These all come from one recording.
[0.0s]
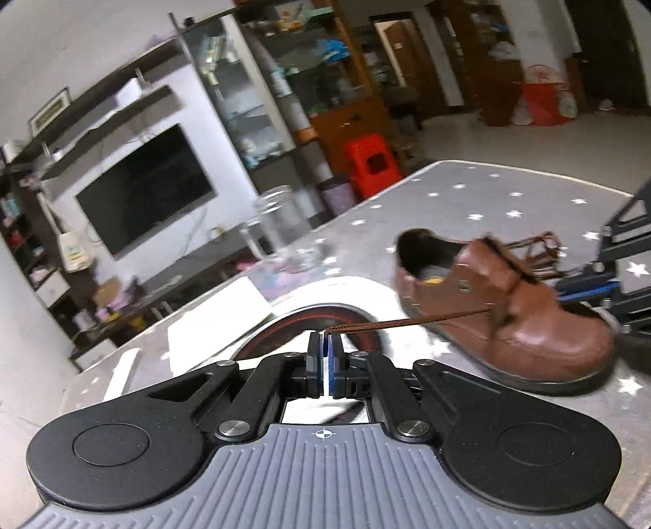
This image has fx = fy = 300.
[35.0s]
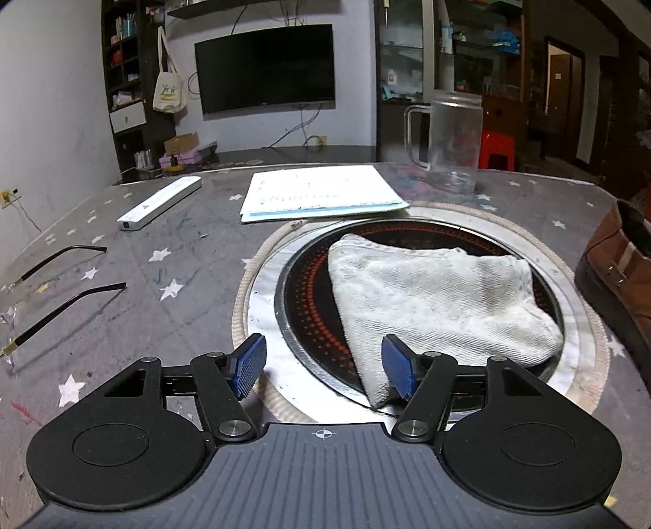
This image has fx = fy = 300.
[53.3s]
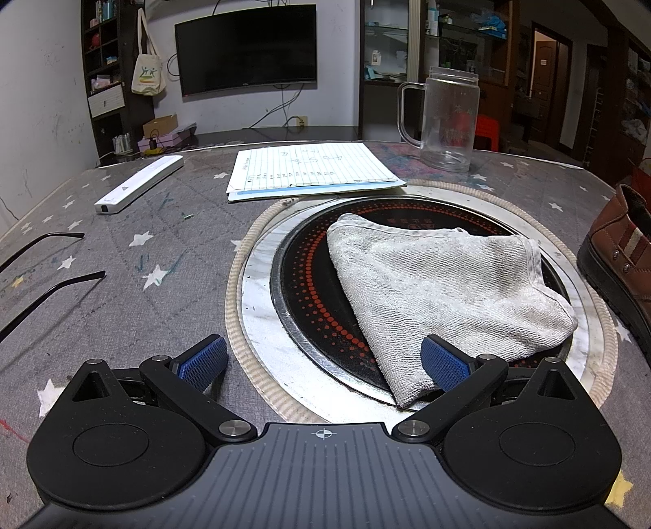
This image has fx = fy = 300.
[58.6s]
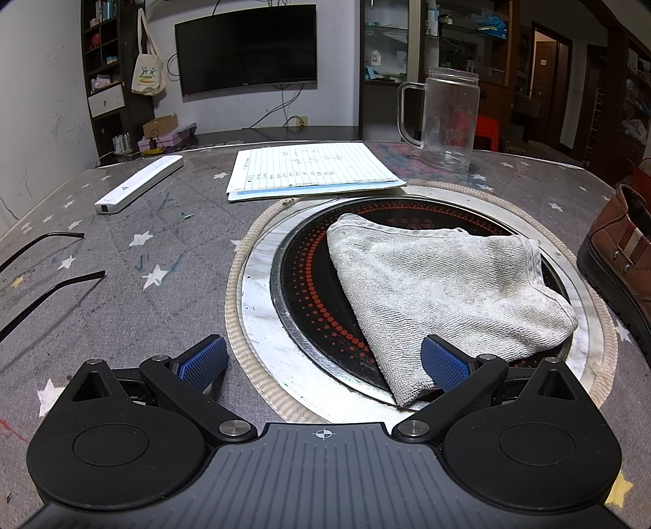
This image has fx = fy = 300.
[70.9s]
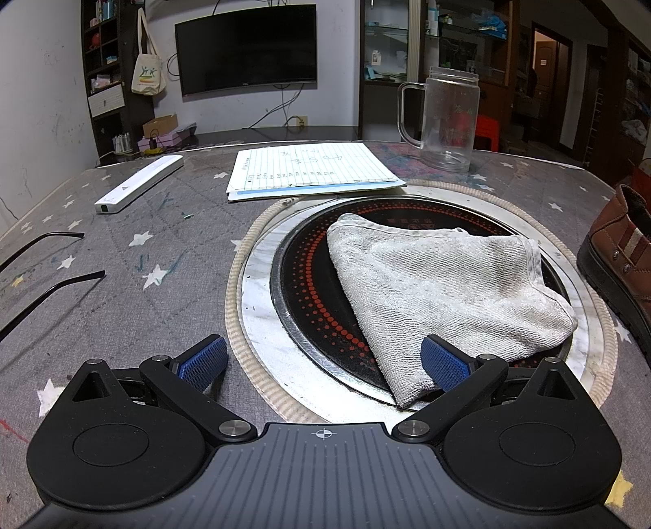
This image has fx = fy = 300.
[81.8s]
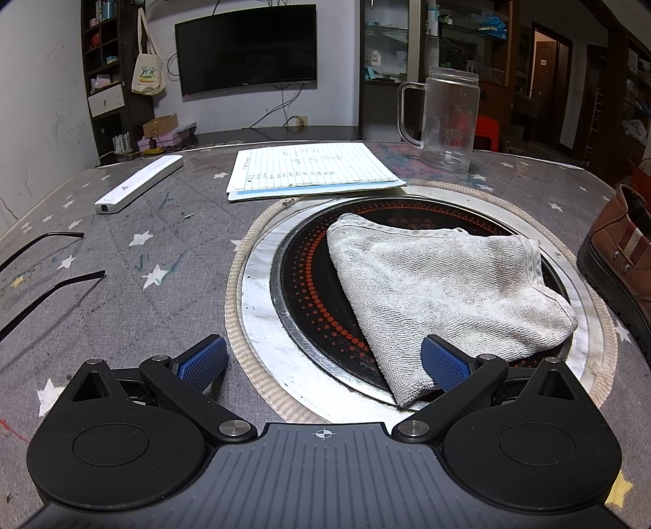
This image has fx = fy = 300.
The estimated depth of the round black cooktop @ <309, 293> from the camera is 0.6 ft.
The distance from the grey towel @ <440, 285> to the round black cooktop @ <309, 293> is 0.3 ft.
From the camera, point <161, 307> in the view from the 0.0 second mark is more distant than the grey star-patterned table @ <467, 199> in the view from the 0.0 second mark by 4.6 ft.
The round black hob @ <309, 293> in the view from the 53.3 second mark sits 0.6 ft from the camera.
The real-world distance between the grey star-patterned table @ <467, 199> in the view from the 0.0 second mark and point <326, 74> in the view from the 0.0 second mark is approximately 7.9 ft.
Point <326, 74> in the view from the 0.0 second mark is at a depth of 7.6 ft.
